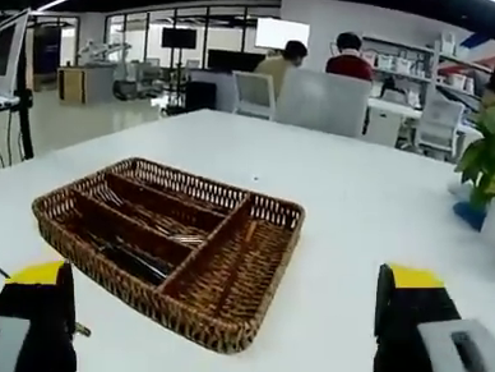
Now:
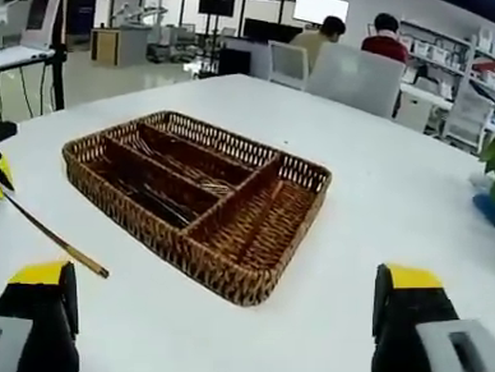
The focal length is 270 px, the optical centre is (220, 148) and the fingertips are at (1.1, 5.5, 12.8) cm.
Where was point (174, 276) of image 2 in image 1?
[154, 330]
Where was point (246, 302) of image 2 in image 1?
[230, 350]
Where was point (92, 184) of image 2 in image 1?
[64, 242]
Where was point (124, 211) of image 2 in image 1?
[98, 269]
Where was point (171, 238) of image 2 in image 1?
[147, 296]
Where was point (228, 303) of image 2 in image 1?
[212, 352]
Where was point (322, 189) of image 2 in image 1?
[296, 226]
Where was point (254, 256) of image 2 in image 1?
[233, 303]
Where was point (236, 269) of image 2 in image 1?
[215, 323]
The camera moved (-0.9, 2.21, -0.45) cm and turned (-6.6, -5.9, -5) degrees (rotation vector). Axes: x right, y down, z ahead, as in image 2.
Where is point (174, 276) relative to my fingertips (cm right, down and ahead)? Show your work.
Same point in image 1: (154, 330)
Lens distortion: too large to triangulate
Depth by eye ≈ 25.8 cm
Right of the camera ≈ -4.9 cm
Down from the camera ≈ 13.5 cm
From the fingertips = (right, down, depth) − fingertips = (-4.9, 13.5, 25.8) − (1.1, 5.5, 12.8) = (-6.0, 8.0, 13.0) cm
Between the fingers? no
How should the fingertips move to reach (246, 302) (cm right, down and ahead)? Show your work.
Same point in image 1: (230, 350)
Lens distortion: too large to triangulate
Depth by eye ≈ 23.2 cm
Right of the camera ≈ 2.5 cm
Down from the camera ≈ 15.1 cm
From the fingertips = (right, down, depth) − fingertips = (2.5, 15.1, 23.2) − (1.1, 5.5, 12.8) = (1.4, 9.6, 10.4) cm
Between the fingers? no
